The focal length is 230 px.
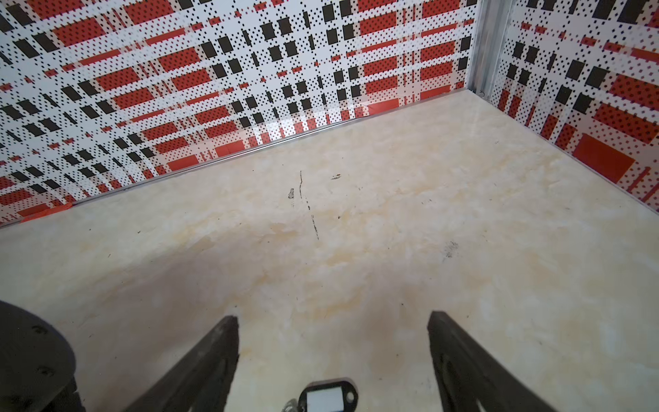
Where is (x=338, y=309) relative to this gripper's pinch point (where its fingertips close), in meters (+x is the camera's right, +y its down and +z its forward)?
(0.006, 0.053, 0.141)

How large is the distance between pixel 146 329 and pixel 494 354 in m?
0.354

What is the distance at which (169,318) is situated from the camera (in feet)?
0.880

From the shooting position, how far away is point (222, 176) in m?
0.442

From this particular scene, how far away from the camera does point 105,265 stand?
0.350 meters

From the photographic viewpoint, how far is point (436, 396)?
17.7 cm

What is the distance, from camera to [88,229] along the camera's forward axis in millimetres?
420

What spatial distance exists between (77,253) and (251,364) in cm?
38.7

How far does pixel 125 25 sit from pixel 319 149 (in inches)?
13.97

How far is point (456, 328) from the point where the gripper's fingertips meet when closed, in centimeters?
4.7

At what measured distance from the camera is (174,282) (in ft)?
0.985

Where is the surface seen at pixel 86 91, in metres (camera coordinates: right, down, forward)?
(-0.444, -0.185, 0.414)

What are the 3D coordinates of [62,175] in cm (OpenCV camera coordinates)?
(-59.0, -5.4, 50.4)

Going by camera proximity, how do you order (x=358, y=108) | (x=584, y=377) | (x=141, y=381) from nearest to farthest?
(x=584, y=377) < (x=141, y=381) < (x=358, y=108)

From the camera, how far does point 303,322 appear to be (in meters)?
0.234

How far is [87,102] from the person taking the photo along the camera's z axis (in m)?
0.426

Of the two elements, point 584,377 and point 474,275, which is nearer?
point 584,377

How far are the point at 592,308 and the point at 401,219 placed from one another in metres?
0.175

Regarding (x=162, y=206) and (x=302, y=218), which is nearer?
(x=302, y=218)

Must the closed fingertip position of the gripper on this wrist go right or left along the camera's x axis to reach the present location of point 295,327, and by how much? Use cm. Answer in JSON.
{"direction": "left", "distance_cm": 3.8}

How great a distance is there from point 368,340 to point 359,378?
0.094ft

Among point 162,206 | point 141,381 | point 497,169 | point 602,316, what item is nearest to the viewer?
point 602,316

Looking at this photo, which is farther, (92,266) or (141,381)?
(92,266)

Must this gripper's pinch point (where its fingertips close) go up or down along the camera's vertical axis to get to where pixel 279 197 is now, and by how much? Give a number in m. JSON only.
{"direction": "up", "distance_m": 0.056}

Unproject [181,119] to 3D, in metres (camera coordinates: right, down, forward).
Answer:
(-0.316, -0.159, 0.480)

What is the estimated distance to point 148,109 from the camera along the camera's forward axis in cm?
45.5

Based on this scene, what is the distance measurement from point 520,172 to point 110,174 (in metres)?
0.783
